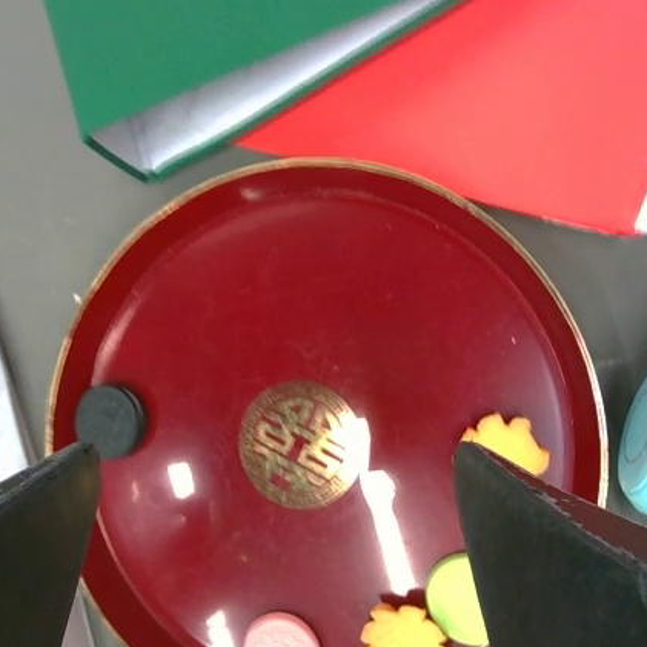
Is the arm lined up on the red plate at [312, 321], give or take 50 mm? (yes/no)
No.
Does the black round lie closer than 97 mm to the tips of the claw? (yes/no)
No.
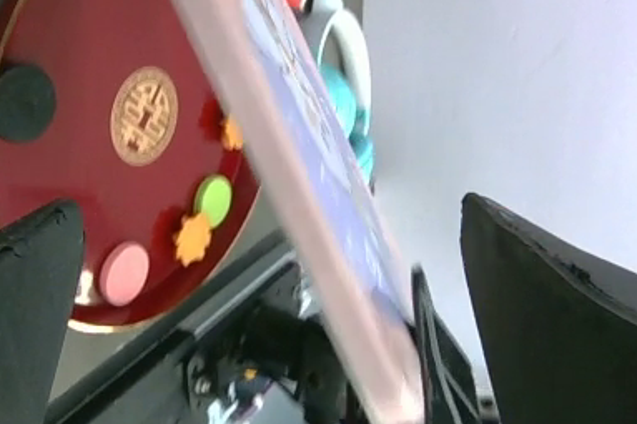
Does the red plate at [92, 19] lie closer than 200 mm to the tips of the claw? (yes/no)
No.
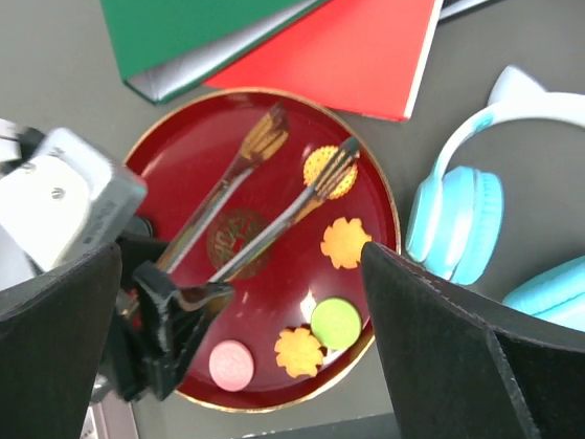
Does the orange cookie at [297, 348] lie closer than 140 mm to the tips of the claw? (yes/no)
No.
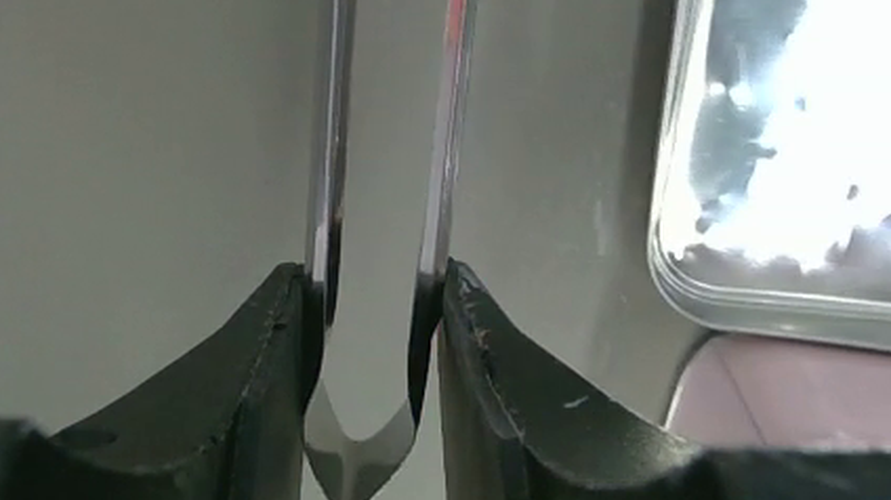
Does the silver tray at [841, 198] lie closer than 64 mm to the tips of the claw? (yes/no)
No.
